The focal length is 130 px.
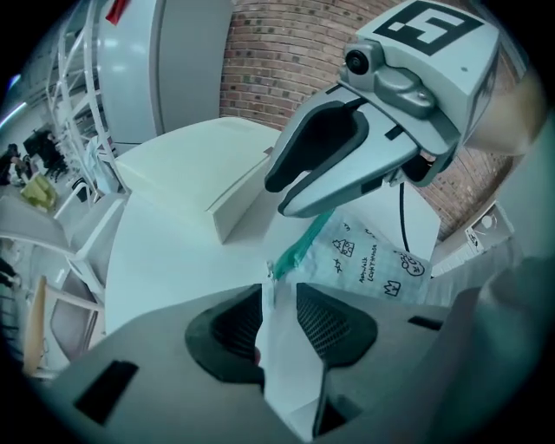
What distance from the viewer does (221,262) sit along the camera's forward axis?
139 mm

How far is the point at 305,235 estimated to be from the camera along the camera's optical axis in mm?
169

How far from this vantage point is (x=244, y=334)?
51 mm

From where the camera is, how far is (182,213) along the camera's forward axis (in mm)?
141

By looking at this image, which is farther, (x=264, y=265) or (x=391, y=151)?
(x=264, y=265)

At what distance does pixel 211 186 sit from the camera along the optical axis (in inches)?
4.94

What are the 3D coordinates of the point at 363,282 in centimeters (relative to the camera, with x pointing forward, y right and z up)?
(12.6, 9.5, -7.0)

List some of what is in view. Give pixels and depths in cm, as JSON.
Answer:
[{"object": "white printed pouch", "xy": [373, 264], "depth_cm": 13.3}]

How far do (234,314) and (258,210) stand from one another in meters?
0.160

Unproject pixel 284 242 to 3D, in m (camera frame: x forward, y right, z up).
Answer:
(0.171, 0.006, -0.029)

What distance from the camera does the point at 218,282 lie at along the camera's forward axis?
0.410ft

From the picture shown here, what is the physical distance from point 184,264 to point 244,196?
0.358 ft

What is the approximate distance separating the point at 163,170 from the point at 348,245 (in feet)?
0.838

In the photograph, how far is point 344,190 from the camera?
94 mm

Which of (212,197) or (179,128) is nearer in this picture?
(212,197)

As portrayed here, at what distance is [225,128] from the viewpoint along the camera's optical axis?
24.1 centimetres

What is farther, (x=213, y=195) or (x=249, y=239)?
(x=249, y=239)

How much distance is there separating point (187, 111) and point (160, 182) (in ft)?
2.403
